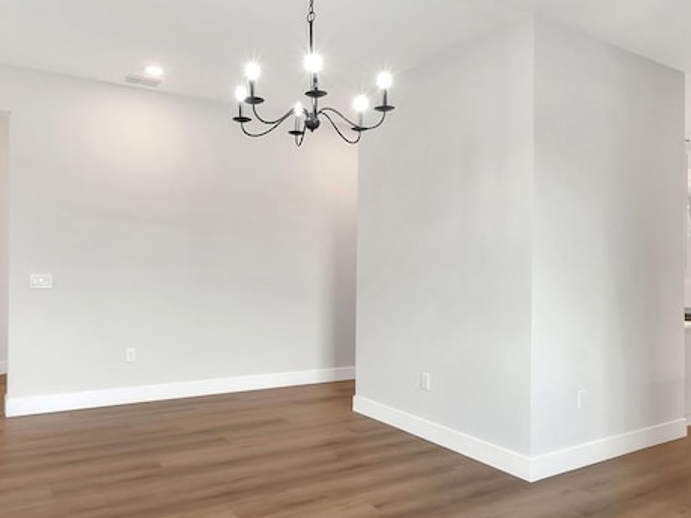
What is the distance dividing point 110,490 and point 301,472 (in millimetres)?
1161

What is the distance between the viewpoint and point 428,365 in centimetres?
422

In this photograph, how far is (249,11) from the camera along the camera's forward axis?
11.4 feet

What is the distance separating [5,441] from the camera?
381cm

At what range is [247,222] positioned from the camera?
5768 mm

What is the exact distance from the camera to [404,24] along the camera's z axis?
371 centimetres

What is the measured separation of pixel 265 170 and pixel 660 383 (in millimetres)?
4046

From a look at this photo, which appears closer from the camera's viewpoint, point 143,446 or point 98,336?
point 143,446

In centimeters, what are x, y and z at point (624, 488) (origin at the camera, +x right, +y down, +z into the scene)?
(164, 136, 337)

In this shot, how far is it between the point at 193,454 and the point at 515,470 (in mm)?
2141

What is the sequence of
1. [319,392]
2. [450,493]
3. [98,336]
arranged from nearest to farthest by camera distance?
[450,493] → [98,336] → [319,392]

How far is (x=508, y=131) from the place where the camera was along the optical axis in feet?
12.0

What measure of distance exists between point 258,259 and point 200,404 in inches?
63.9

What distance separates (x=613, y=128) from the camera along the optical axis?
13.0 ft

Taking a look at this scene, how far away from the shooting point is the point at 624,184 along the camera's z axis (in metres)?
4.02

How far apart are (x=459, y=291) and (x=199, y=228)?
279 centimetres

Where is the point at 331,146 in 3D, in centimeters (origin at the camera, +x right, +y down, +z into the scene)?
(-17, -129, 637)

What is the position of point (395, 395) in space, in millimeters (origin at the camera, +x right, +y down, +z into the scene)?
(402, 1124, 4540)

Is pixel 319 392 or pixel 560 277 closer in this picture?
pixel 560 277

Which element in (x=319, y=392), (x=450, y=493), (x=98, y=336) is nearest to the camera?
(x=450, y=493)

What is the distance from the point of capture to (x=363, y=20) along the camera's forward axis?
143 inches

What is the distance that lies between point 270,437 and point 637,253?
301 centimetres

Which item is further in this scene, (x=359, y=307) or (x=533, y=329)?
(x=359, y=307)
